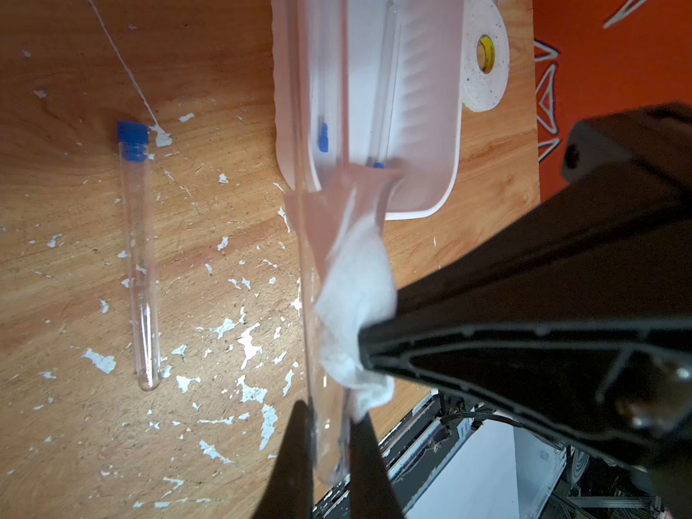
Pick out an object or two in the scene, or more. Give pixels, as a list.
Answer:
- clear test tube (329, 446)

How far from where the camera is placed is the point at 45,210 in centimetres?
15.6

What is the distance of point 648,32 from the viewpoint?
422 mm

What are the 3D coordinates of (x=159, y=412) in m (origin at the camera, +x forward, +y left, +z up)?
(0.205, 0.133, -0.102)

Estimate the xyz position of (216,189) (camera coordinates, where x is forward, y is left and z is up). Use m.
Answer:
(0.208, 0.095, 0.048)

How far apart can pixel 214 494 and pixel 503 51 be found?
559mm

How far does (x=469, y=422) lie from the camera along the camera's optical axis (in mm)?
470

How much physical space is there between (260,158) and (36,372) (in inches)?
7.34

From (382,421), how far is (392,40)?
15.16 inches

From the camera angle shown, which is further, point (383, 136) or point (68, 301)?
point (383, 136)

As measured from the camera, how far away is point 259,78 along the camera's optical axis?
215mm

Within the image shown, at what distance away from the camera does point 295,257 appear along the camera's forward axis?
0.25 m

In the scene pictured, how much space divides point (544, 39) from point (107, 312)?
708 millimetres

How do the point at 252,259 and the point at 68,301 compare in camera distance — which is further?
the point at 252,259

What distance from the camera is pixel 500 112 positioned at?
419mm

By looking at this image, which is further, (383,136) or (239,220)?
(383,136)

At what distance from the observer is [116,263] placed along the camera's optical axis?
0.587 feet

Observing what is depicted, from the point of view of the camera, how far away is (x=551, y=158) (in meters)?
0.57
